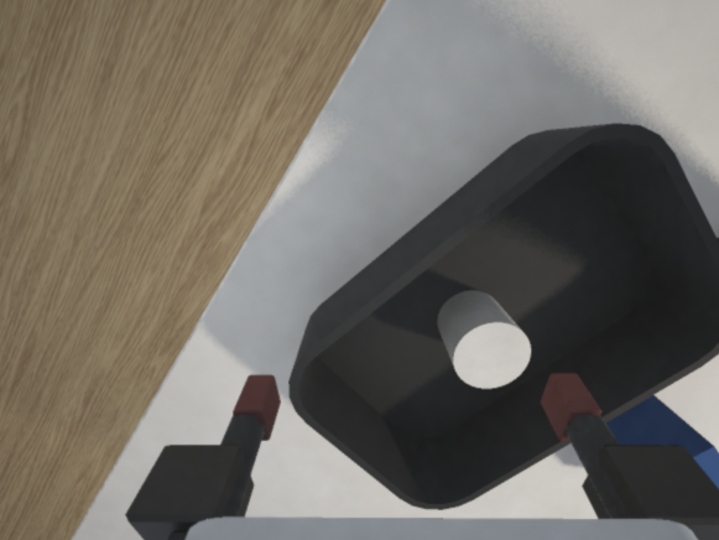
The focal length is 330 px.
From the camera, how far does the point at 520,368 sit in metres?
0.20

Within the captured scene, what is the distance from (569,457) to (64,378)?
164.2 centimetres

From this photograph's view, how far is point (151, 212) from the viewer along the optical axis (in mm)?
1059

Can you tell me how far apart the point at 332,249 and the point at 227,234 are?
0.95 metres

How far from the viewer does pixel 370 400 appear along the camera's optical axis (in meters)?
0.26

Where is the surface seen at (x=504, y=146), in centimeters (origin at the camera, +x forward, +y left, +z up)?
(19.8, -9.0, 7.6)

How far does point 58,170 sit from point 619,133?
4.448 ft

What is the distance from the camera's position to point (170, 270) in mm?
1126

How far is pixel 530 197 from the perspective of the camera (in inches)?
8.09

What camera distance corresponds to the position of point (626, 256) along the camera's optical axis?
21.8 centimetres

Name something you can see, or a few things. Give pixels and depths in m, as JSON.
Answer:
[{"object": "cylinder", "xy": [483, 339], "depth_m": 0.189}, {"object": "bin", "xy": [561, 271], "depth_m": 0.222}]

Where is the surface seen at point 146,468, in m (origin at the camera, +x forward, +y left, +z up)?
(0.294, 0.183, -0.172)

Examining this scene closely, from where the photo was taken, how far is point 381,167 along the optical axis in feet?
0.67

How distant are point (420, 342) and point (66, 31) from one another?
48.89 inches

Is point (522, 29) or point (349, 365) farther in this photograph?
point (349, 365)

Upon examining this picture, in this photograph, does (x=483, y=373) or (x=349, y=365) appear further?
(x=349, y=365)

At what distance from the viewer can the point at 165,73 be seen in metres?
0.93
